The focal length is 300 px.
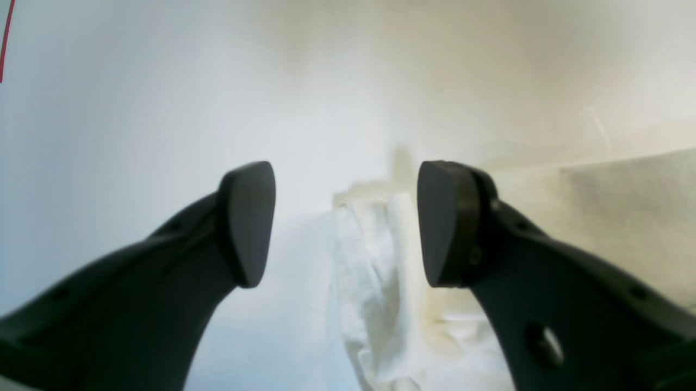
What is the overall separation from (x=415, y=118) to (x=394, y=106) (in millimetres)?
15

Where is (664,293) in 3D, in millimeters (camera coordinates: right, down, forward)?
(165, 50, 153)

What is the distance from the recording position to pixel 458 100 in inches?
6.88

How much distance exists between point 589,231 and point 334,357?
0.169m

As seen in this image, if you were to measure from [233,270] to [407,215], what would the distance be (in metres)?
0.115

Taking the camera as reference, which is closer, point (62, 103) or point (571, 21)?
point (571, 21)

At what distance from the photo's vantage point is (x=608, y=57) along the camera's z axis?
0.158 meters

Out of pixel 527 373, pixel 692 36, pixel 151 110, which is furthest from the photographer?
pixel 151 110

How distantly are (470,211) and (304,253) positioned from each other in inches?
5.42

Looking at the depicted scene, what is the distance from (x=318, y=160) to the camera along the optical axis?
19.3 centimetres

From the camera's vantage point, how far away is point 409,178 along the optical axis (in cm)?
18.1

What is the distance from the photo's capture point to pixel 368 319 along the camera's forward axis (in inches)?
7.32

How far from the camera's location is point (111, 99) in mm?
233

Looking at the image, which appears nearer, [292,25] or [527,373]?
[527,373]

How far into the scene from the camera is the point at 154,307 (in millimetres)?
62

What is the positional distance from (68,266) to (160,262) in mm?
281

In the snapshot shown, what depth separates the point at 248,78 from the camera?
20.2 cm

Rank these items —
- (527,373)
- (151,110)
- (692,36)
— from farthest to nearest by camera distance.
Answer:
(151,110)
(692,36)
(527,373)

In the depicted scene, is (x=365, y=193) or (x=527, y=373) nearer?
(x=527, y=373)

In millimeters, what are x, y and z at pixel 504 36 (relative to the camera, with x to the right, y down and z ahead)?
(86, -93, 168)

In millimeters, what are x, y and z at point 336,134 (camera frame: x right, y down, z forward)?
(-11, -41, 191)

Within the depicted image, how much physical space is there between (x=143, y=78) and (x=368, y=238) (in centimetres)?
21.0

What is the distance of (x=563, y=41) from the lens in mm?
162
